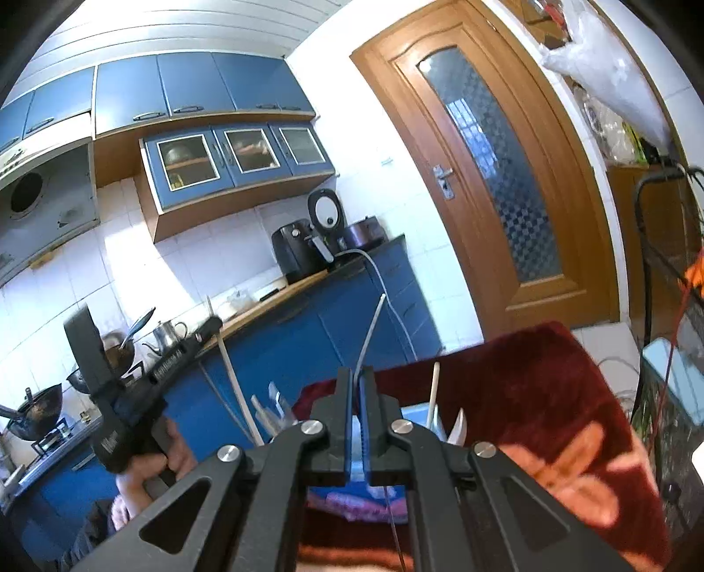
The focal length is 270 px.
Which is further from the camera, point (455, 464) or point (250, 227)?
point (250, 227)

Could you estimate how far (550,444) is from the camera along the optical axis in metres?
0.207

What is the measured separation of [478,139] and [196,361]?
1447 millimetres

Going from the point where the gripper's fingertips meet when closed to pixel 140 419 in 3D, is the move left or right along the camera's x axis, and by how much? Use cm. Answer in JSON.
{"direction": "left", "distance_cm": 14.7}

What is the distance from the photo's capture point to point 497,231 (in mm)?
1160

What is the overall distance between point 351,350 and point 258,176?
3.007ft

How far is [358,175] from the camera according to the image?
148.0cm

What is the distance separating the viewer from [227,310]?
1039mm

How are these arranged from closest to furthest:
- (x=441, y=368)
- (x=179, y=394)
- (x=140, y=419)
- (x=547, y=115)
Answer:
(x=140, y=419) → (x=441, y=368) → (x=179, y=394) → (x=547, y=115)

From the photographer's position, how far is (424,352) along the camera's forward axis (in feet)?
4.931

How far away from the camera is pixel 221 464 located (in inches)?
2.37

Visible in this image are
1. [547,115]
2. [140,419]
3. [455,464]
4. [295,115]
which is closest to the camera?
[455,464]

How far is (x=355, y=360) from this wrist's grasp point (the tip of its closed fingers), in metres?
0.995

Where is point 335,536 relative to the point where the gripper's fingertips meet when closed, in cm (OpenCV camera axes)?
(-2.0, 22.2, 9.2)

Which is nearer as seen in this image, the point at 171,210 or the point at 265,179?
the point at 171,210

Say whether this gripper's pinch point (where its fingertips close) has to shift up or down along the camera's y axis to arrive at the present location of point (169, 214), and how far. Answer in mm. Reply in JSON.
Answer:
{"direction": "up", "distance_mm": 400}

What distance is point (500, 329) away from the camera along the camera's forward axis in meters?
1.362

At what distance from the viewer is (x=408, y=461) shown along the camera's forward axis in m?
0.069

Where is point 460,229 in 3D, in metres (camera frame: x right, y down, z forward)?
(0.548, -0.391, 1.269)

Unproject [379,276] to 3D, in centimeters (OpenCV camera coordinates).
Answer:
(12.9, -13.9, 127.7)

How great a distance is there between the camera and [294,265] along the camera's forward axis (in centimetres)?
124.1

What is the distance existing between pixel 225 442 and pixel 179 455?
25.22 inches

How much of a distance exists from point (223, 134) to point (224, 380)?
111.8cm

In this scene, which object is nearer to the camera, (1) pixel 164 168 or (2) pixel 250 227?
(1) pixel 164 168

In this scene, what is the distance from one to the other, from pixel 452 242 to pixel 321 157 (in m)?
0.923

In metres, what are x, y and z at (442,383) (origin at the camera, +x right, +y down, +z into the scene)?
(0.150, 0.130, 0.422)

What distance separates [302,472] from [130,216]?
1.440 meters
